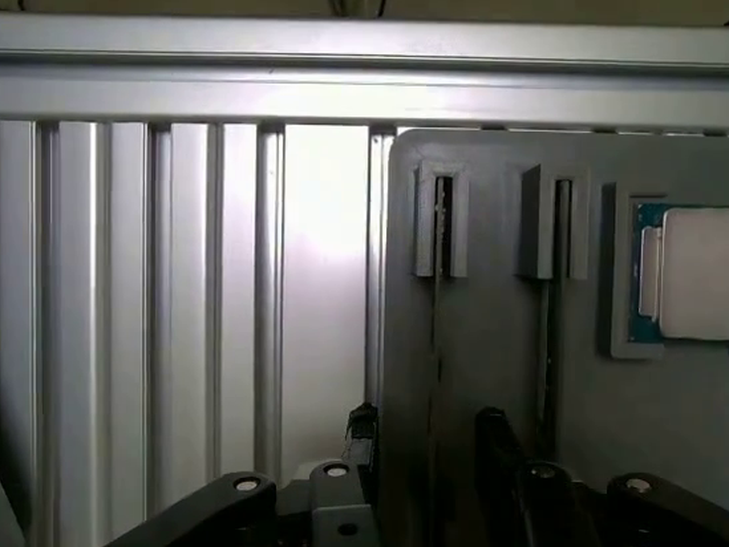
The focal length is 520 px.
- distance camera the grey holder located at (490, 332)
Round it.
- 18 centimeters
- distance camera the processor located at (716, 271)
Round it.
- 16 centimeters
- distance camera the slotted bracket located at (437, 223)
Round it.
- 15 centimeters
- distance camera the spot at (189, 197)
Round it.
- 18 centimeters
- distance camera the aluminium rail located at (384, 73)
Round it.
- 18 centimeters
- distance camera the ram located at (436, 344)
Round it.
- 18 centimeters
